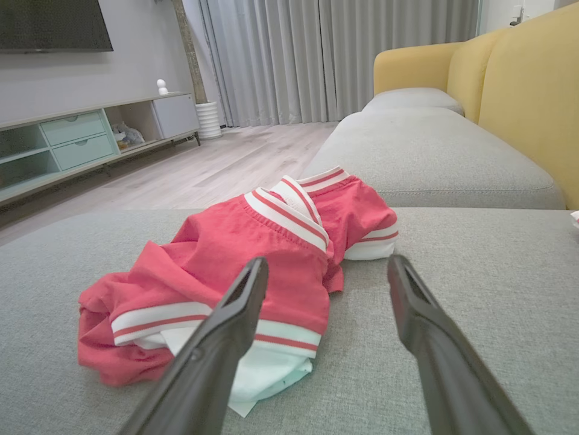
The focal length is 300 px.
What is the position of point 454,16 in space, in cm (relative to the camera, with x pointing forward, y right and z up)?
(284.7, 161.0, 197.2)

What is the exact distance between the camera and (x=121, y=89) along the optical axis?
2.743m

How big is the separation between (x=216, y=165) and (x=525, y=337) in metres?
2.317

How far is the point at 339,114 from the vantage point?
358.6 centimetres

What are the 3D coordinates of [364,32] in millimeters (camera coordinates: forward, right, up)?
(3179, 790, 1939)

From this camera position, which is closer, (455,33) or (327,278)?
(327,278)

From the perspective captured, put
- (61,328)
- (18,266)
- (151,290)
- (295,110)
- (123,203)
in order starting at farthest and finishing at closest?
(295,110) → (123,203) → (18,266) → (61,328) → (151,290)

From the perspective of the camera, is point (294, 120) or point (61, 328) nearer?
point (61, 328)

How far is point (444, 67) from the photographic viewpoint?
2310 millimetres

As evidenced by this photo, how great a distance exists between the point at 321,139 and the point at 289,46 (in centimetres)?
144.1

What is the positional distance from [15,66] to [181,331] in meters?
2.670

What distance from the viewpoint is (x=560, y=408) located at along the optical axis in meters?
0.140

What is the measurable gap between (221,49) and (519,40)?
3.530 meters

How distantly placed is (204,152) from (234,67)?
1.532 meters

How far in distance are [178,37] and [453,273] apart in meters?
3.866

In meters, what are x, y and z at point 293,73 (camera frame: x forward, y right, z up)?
(3.589, 0.054, 1.661)

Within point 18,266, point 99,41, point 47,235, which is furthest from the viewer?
point 99,41

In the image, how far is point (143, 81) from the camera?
9.627 feet

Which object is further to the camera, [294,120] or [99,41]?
[294,120]

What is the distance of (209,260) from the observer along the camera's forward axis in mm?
196

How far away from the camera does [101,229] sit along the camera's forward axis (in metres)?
0.479

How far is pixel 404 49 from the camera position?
2511 millimetres

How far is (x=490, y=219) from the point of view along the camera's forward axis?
349mm
